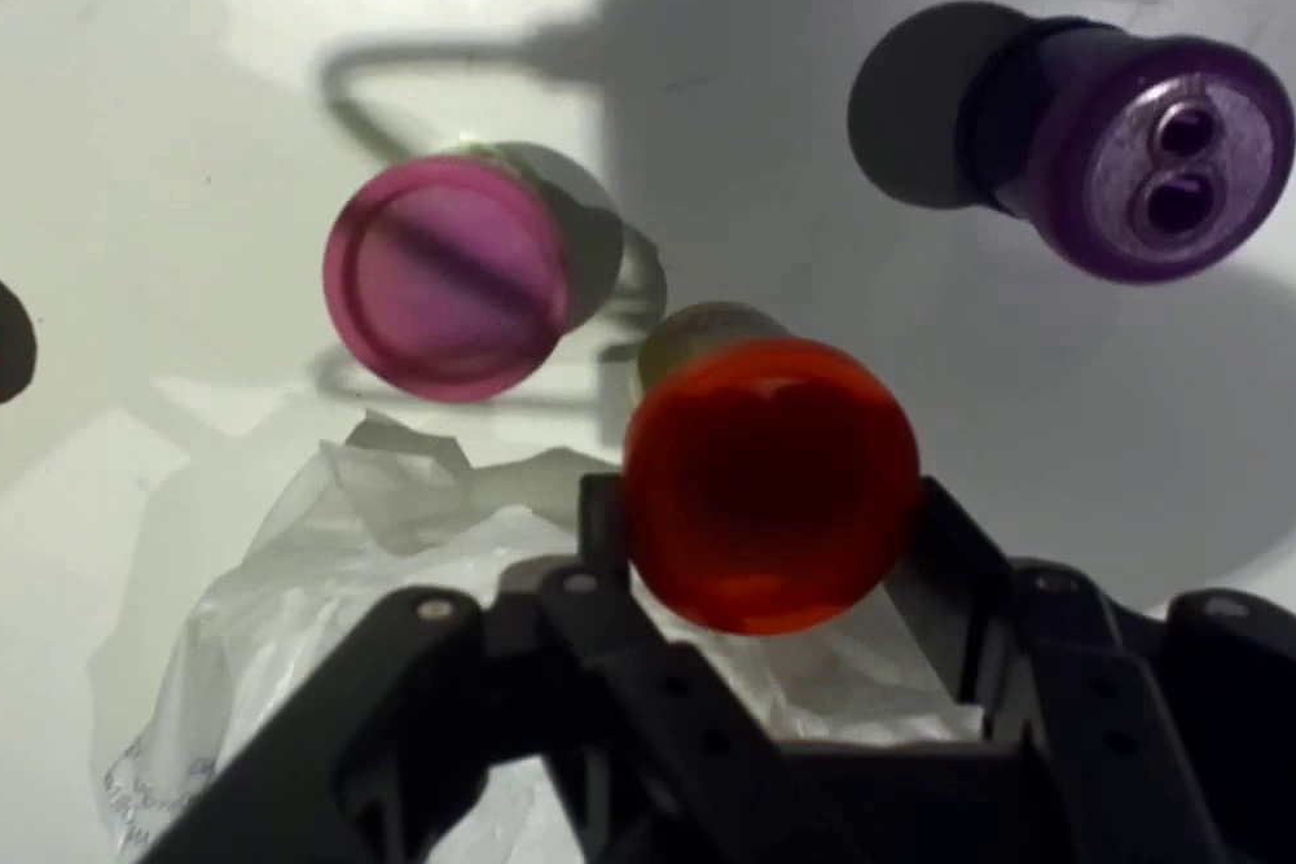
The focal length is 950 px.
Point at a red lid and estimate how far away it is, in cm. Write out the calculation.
Location: (770, 447)
Opposite edges: (758, 340), (786, 633)
Apparent size = sqrt((786 - 758)**2 + (633 - 340)**2) = 294 px
Actual size ~ 5.0 cm
Depth = focal length * actual size / apparent size = 950 * 5.0 / 294 = 16.2 cm
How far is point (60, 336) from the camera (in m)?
0.26
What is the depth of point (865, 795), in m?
0.09
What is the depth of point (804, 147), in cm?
23.3
